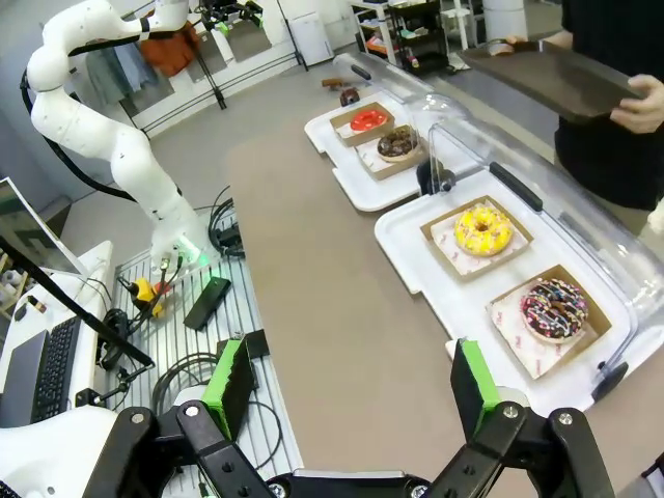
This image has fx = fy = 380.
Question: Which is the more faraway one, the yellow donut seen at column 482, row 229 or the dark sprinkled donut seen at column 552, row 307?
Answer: yellow donut

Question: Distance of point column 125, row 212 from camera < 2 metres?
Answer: no

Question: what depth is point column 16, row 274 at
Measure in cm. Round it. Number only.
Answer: 227

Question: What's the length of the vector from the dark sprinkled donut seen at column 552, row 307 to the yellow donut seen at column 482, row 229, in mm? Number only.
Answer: 194

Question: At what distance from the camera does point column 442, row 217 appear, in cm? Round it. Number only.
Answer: 62

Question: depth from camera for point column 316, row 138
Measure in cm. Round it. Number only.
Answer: 93

